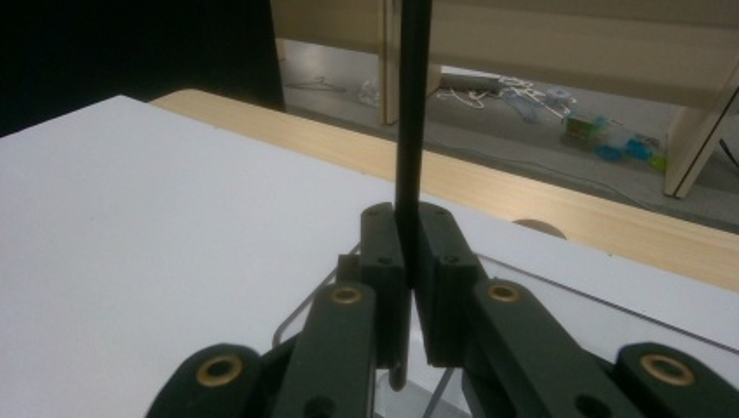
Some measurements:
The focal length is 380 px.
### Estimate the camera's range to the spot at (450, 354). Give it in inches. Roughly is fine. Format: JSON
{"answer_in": 3}

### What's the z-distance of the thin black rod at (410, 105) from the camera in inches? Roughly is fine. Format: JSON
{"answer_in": 3}

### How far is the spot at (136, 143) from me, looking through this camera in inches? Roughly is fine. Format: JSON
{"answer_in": 16}

